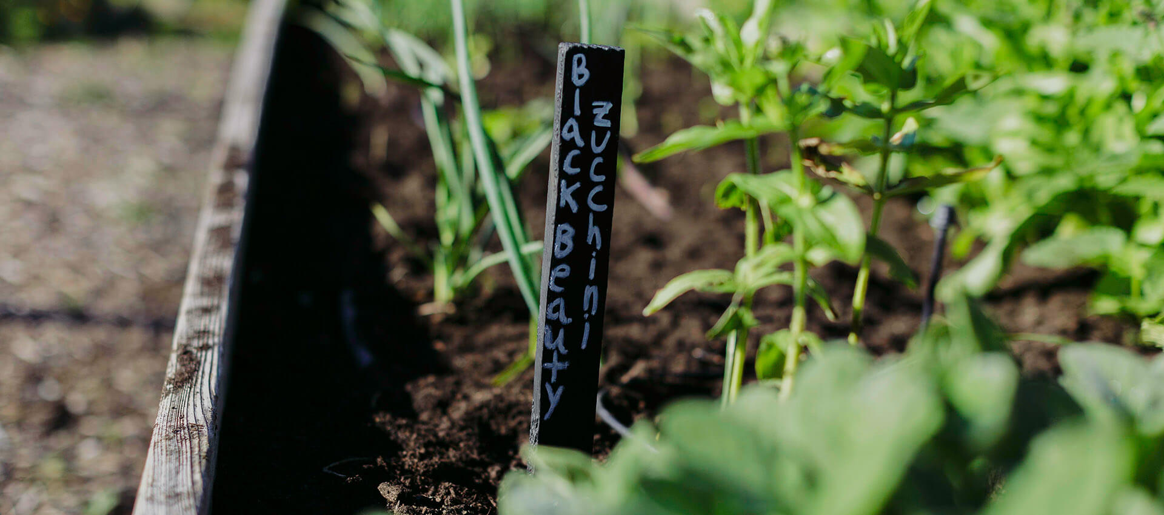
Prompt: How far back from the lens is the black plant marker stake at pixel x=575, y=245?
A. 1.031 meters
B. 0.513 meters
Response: B

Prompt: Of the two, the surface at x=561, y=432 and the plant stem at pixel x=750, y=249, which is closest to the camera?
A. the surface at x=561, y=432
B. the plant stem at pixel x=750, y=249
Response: A

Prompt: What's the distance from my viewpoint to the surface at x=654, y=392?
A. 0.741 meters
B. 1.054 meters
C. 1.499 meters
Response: A

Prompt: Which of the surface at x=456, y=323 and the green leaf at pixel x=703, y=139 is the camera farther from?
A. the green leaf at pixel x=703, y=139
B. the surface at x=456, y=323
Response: B

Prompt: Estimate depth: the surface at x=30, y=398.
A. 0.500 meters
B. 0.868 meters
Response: B

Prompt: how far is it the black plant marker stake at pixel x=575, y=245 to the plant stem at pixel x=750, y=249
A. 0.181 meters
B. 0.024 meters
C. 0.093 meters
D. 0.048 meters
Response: A

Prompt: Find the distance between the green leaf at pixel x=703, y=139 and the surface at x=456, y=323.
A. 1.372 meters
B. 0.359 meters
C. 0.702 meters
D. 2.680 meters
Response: B

